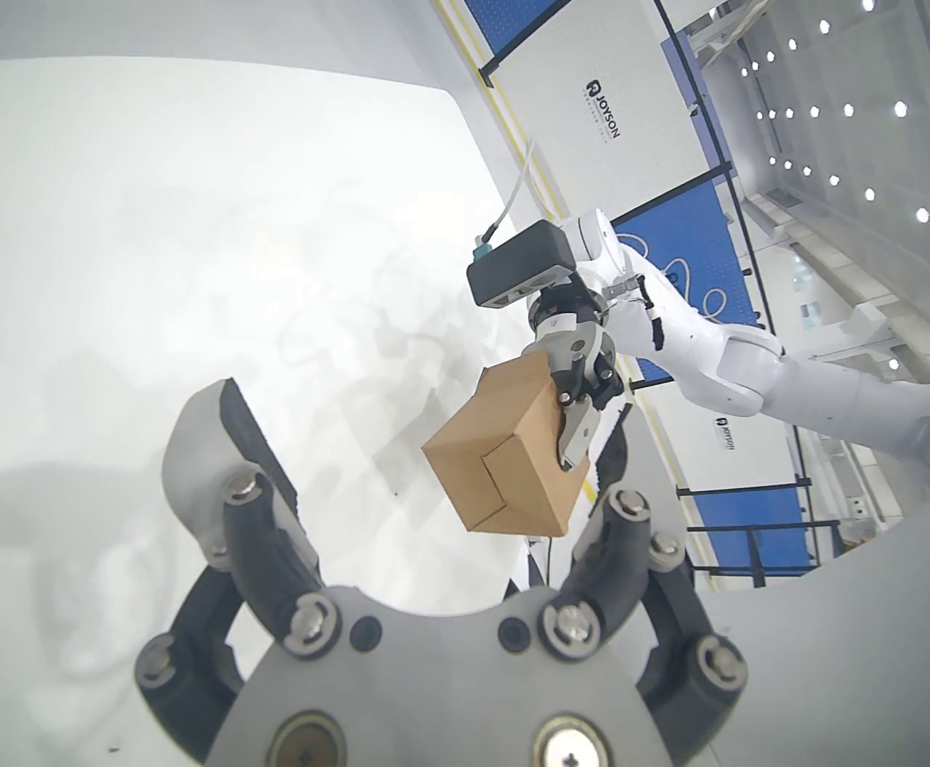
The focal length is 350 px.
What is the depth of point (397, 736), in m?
0.046
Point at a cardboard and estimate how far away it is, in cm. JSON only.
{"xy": [492, 456], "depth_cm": 22.1}
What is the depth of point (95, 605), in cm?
15.4
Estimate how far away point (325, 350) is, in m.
0.293
